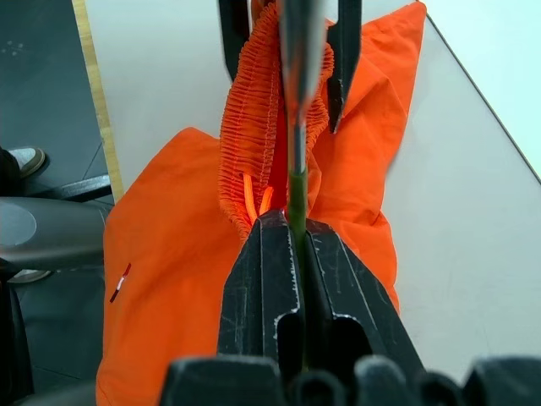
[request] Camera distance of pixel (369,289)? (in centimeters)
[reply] 6.4
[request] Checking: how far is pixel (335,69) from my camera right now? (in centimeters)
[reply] 14.6
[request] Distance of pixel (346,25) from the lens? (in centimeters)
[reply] 14.0
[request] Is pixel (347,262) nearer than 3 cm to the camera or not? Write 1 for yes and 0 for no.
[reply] 0
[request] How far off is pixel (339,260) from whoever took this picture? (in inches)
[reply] 2.7
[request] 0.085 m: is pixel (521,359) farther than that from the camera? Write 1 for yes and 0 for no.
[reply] 0
